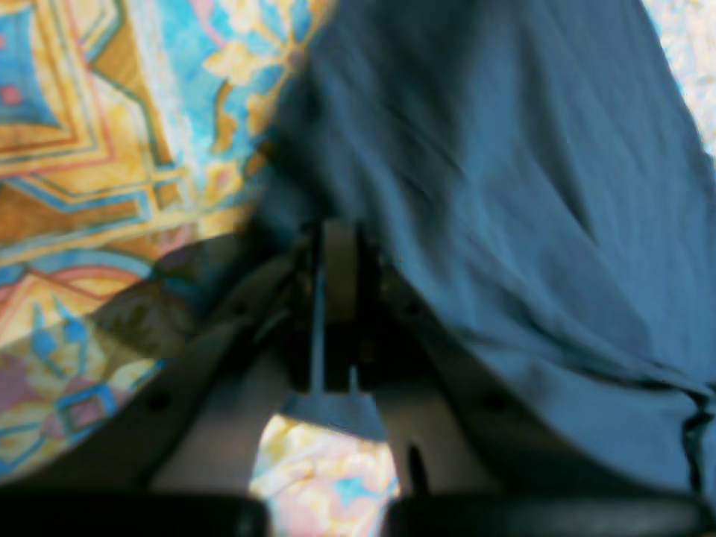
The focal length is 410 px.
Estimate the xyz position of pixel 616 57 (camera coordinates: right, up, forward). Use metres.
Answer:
(0.163, 0.134, 0.265)

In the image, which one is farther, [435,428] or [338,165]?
[338,165]

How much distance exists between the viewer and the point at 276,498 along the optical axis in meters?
0.141

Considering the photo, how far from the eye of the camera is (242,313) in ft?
0.276

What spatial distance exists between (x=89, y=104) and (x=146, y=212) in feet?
0.102

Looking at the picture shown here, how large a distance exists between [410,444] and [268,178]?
3.71 inches

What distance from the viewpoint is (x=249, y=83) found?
0.131 m

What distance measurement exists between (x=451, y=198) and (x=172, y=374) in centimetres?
13.7

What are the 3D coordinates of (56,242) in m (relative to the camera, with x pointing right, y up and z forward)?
(-0.079, 0.007, 0.101)

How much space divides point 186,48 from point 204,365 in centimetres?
10.0

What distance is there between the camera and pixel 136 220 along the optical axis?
0.112m

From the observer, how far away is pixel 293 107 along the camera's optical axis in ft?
0.461

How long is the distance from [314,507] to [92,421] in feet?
0.281

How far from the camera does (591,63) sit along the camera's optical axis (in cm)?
24.8

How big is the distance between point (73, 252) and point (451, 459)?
0.105m

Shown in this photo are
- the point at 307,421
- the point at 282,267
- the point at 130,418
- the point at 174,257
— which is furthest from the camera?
the point at 307,421

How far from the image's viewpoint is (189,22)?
11.9 centimetres

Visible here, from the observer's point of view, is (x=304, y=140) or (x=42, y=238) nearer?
(x=42, y=238)

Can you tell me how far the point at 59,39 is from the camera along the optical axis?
100 mm

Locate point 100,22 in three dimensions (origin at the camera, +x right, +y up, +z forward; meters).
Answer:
(-0.069, 0.066, 0.105)

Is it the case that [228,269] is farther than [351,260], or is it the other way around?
[228,269]

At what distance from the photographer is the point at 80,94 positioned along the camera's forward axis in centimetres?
10.3

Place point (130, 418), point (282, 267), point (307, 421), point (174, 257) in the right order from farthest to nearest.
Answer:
point (307, 421)
point (174, 257)
point (282, 267)
point (130, 418)
